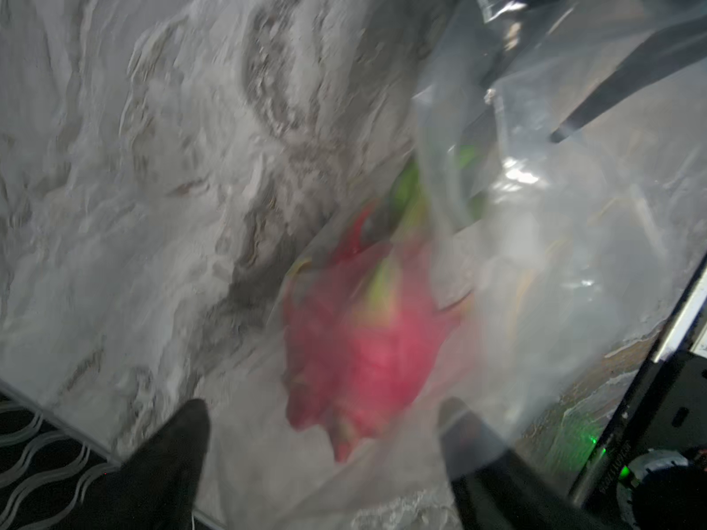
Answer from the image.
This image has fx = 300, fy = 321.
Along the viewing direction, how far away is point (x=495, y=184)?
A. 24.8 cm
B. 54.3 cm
A.
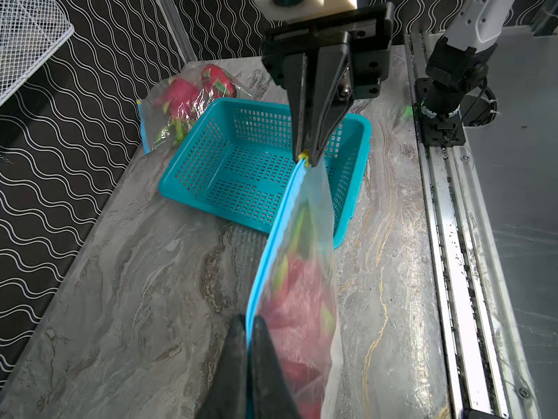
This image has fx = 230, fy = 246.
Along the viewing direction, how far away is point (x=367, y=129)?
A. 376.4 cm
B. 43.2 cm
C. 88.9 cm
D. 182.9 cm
B.
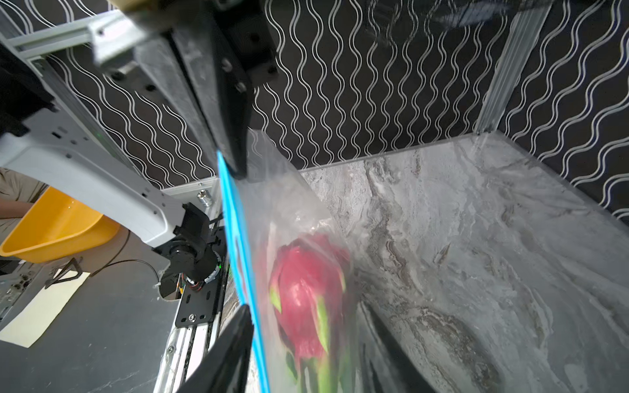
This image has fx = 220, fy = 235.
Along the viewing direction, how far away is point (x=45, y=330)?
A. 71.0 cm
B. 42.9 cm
B.
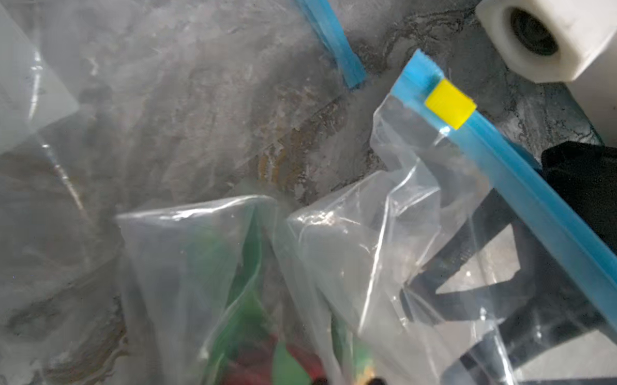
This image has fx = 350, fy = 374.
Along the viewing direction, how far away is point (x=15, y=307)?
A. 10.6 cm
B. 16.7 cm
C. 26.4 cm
B.
